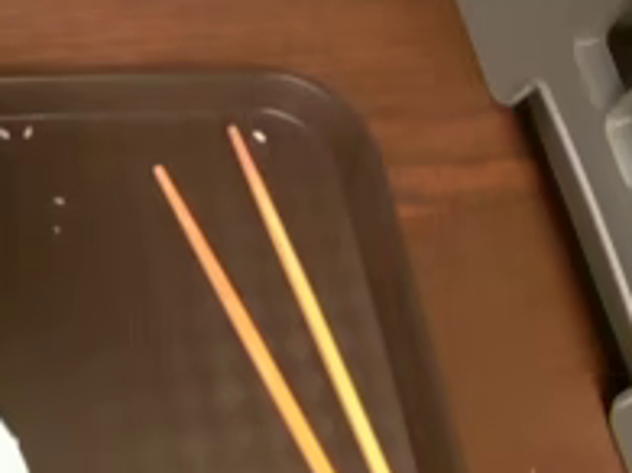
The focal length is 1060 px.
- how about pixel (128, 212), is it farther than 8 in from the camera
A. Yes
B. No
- A
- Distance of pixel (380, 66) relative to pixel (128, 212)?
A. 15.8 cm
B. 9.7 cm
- A
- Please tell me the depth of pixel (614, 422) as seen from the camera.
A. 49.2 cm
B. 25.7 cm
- A
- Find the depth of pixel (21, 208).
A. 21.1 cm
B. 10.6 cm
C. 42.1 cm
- C
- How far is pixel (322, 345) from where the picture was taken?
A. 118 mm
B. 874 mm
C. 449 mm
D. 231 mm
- C
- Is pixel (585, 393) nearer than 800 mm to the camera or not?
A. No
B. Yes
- B
